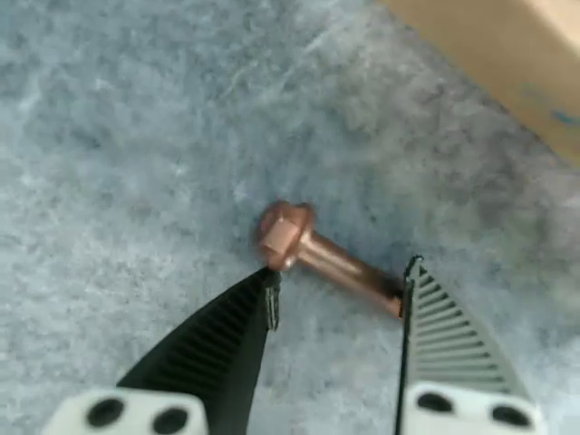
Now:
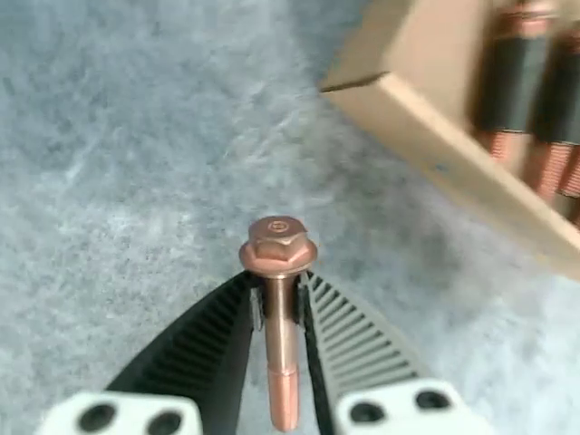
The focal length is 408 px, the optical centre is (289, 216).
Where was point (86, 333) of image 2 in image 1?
[65, 307]
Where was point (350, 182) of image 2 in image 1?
[411, 135]
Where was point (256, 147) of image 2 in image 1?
[276, 77]
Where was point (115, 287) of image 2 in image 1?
[96, 256]
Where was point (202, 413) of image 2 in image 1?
on the gripper
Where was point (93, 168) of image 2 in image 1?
[56, 99]
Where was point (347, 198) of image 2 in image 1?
[406, 157]
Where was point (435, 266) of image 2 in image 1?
[523, 258]
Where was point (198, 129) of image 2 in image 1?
[194, 47]
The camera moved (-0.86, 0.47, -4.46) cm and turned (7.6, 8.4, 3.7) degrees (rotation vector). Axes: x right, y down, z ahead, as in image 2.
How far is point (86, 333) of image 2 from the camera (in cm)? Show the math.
In image 1: (65, 307)
Lens distortion: small
With the camera's turn undone = (65, 307) rotated by (-7.6, -8.4, -3.7) degrees = (-24, 397)
Parallax in x = -24 - 86 = -110 px
Pixels from centre = -24 - 289 = -313 px
Depth = (focal length * move right - pixels from centre * move ahead) / parallax = (408 * (-0.86) - (-313) * (-4.46)) / (-110) = (-350.88 - 1395.98) / (-110) = -1746.86 / (-110) = 15.9 cm
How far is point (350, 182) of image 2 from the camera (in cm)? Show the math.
In image 1: (411, 135)
Lens distortion: small
With the camera's turn undone = (411, 135) rotated by (-7.6, -8.4, -3.7) degrees = (343, 186)
Parallax in x = 343 - 350 = -7 px, too small to triangulate
Depth by eye: about 16.6 cm
